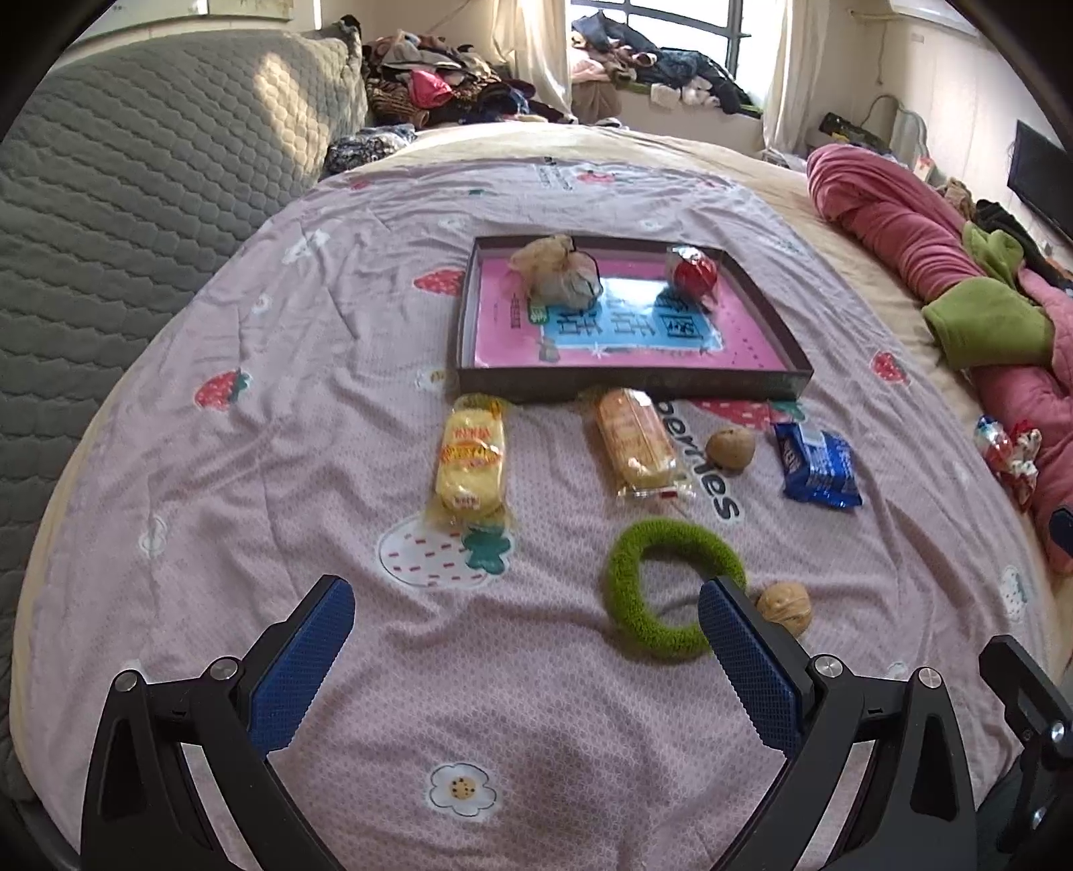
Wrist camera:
**After a horizontal mirror of the image, is the blue packet seen at (x=817, y=461) found to the left or right of the yellow snack pack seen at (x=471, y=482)?**
Left

**Suppose the robot spins its wrist half a turn around the camera's viewing axis. Would the yellow snack pack then appear right or left of the blue packet seen at (x=817, y=461)?**
Right

